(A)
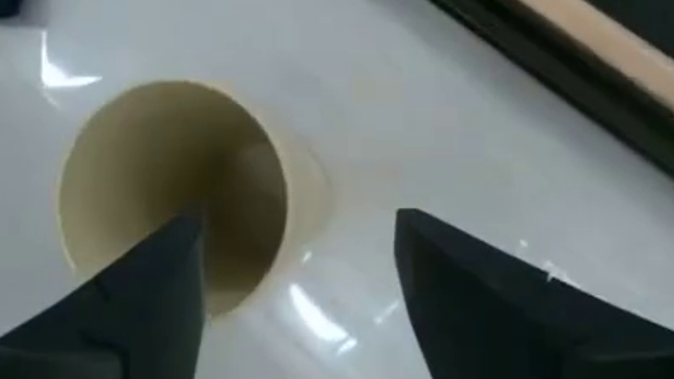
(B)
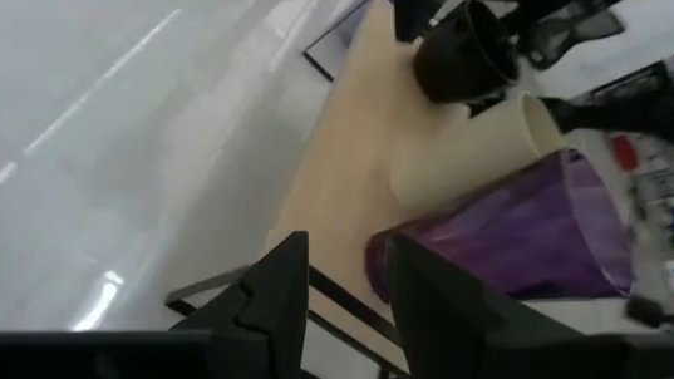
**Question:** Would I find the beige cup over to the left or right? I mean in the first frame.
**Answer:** left

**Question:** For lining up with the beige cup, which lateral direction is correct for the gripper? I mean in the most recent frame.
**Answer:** right

